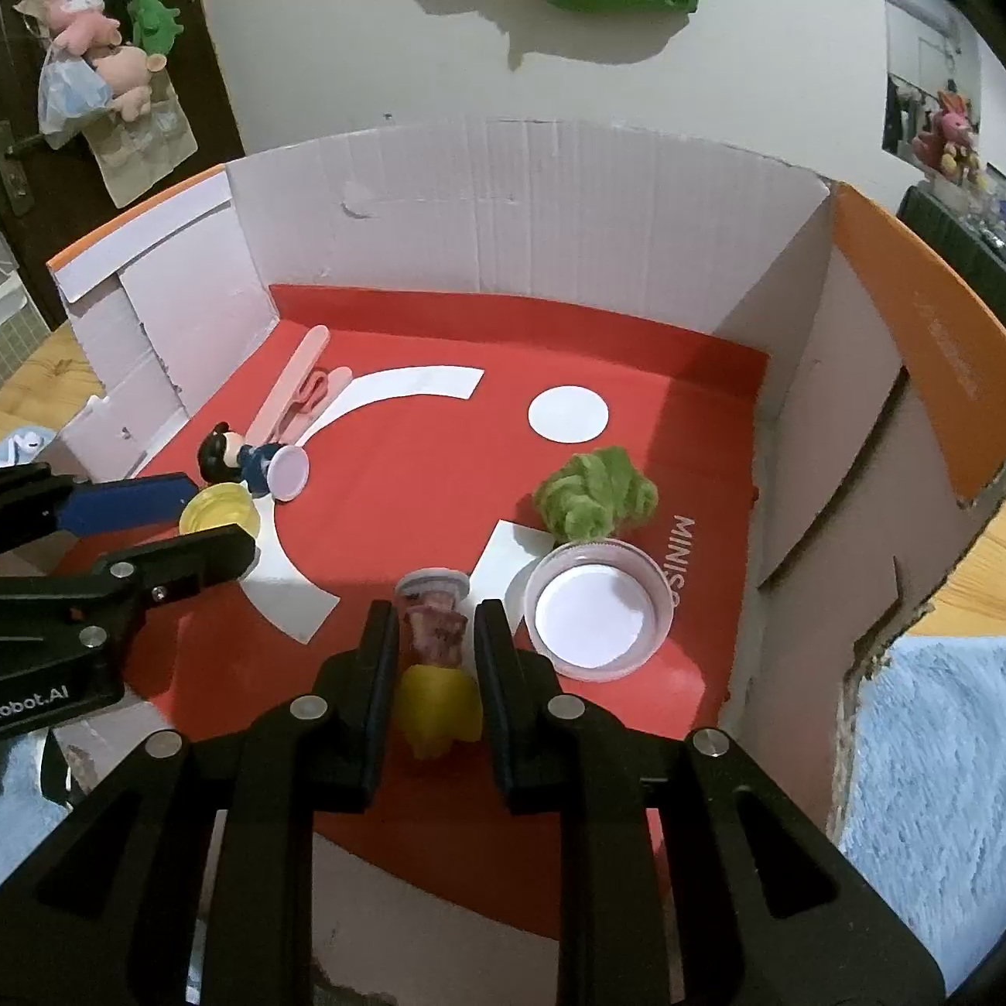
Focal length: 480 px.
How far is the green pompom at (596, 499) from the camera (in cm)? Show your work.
Physical span ≈ 2.6 cm
Edge pixels: (577, 454), (612, 536)
Apparent span = sqrt((612 - 577)^2 + (536 - 454)^2) = 89 px
Distance from the camera = focal length * physical span / apparent span = 480 * 2.6 / 89 = 14.0 cm
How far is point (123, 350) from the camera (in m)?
0.182
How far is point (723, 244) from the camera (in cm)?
12.9
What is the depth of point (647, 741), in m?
0.071
